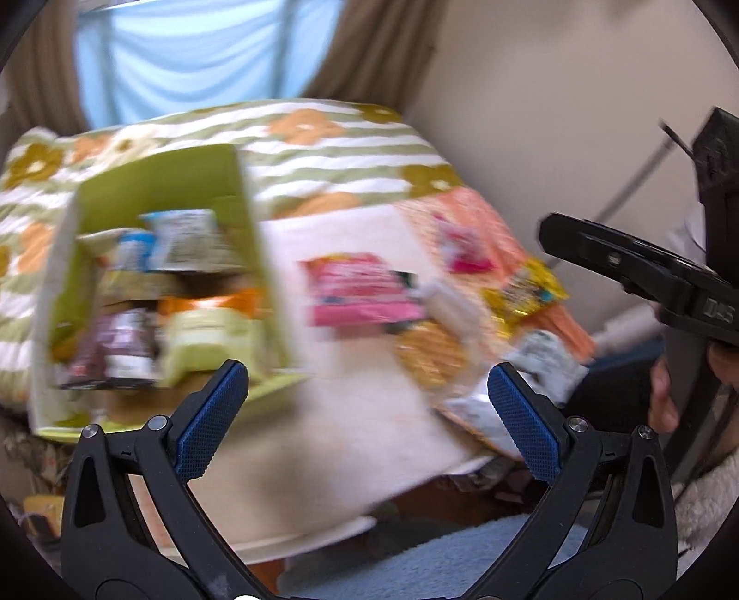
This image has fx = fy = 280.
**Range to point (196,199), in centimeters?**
32.4 centimeters

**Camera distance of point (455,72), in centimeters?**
97.8 centimeters

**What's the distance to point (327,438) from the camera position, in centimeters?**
25.7 centimeters

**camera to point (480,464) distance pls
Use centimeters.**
25.7 centimeters

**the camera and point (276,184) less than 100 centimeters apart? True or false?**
True

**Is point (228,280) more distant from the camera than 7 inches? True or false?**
True

